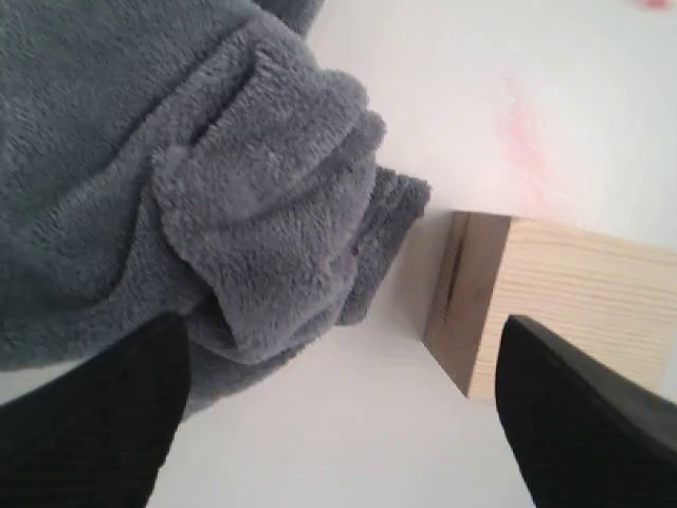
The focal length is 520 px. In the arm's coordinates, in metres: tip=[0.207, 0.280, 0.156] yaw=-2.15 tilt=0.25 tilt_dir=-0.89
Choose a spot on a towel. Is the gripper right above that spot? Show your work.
Towel: at (191, 174)
Going straight down, the gripper lands at: (322, 298)
Offset right in the picture: about -0.047 m
Offset up in the picture: about 0.046 m
Picture right, in the arm's axes = (cos(yaw), sin(yaw)) = (cos(-2.15), sin(-2.15)) = (-0.547, -0.837)
Picture up, in the arm's axes = (-sin(yaw), cos(yaw)) = (0.837, -0.547)
Move = offset right * picture right + offset up * picture up = -0.047 * (-0.547, -0.837) + 0.046 * (0.837, -0.547) = (0.064, 0.014) m
Goal = tip + move = (0.207, 0.280) + (0.064, 0.014) = (0.271, 0.294) m
Length of the move = sqrt(0.064^2 + 0.014^2) = 0.066 m
Lined up (within 0.02 m)? 0.066 >= 0.02, so no
